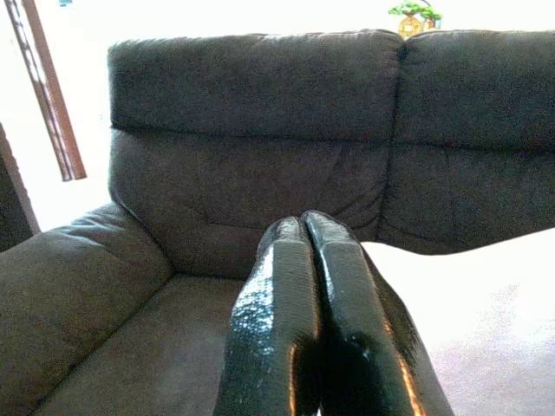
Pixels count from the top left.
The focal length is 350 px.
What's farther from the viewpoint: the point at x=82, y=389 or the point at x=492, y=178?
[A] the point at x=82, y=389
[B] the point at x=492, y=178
[B]
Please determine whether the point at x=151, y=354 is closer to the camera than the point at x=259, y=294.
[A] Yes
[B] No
[B]
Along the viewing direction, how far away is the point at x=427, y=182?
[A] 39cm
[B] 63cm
[B]
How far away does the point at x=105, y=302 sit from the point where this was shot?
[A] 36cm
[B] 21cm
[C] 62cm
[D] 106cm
[C]
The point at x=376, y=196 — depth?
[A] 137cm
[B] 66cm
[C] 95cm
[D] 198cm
[B]
